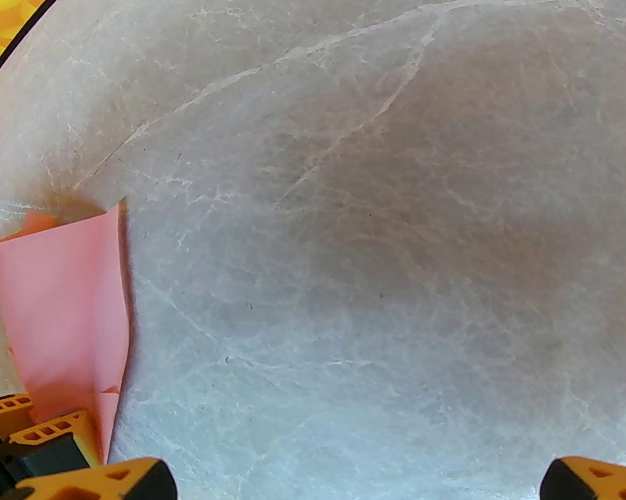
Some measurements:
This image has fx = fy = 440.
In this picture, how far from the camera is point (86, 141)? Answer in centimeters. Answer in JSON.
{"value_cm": 23.6}
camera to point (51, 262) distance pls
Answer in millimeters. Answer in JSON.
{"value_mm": 222}
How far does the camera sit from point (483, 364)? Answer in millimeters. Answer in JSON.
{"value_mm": 134}
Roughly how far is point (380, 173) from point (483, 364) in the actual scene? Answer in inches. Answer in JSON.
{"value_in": 3.0}
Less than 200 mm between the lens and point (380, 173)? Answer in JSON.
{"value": true}
